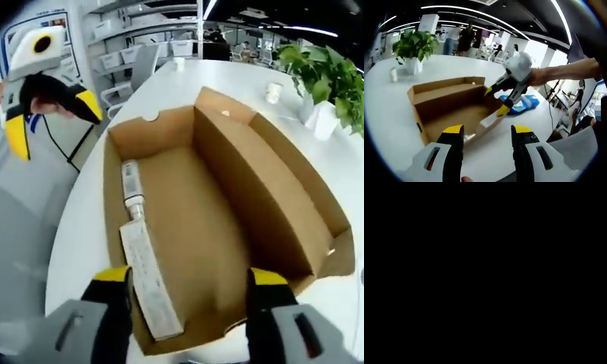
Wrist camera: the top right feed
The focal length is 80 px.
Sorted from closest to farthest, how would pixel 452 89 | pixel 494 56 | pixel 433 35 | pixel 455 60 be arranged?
pixel 452 89, pixel 433 35, pixel 455 60, pixel 494 56

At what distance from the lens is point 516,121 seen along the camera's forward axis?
13.87 inches

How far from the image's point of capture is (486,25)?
4877 millimetres

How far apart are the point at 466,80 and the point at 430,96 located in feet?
0.789

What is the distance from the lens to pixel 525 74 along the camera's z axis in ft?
0.649

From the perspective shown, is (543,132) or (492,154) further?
(543,132)

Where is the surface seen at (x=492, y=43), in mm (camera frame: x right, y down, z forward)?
(229, -2579, 3847)

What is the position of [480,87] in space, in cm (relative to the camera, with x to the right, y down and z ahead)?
(-3.5, -1.1, 33.8)

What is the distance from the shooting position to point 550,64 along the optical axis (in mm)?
3585

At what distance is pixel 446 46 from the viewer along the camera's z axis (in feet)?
7.000

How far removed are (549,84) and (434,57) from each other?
271.3 cm

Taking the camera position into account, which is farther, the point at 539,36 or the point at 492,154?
the point at 539,36

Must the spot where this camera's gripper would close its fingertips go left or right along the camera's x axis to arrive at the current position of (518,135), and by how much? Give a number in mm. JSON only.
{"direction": "right", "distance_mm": 37}

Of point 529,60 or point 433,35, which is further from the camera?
point 433,35

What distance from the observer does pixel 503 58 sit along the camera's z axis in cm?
300.2

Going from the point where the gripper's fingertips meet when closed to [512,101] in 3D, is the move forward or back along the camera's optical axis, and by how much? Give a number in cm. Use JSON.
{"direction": "forward", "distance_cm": 10.3}

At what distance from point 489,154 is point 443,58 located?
3.149 feet

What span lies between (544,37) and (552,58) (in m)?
1.324

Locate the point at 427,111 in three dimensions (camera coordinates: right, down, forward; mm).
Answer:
(-192, 66, 195)

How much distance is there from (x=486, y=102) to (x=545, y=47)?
5706 millimetres

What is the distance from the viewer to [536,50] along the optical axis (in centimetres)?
419.0

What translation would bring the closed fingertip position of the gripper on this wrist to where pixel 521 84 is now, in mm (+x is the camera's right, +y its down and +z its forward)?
(99, -69, 97)

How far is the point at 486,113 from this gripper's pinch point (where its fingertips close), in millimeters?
215

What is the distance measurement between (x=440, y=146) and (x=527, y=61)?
0.227 m

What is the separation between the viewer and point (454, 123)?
0.247 metres

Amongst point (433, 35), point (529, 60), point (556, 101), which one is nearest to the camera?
point (529, 60)

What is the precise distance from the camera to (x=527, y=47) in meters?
4.650
